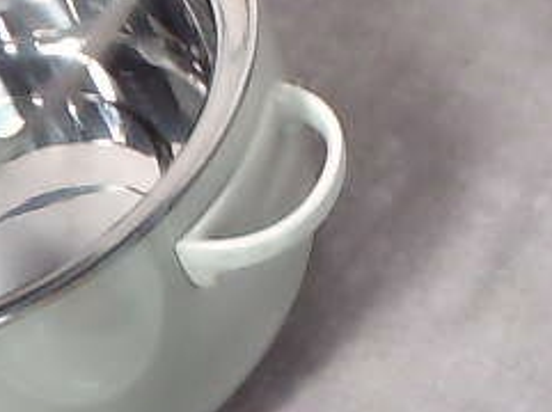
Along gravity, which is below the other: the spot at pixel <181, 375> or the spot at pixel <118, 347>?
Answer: the spot at pixel <181, 375>
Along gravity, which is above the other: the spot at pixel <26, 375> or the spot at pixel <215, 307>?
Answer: the spot at pixel <26, 375>
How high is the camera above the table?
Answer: about 37.9 centimetres
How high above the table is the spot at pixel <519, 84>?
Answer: about 0.0 centimetres
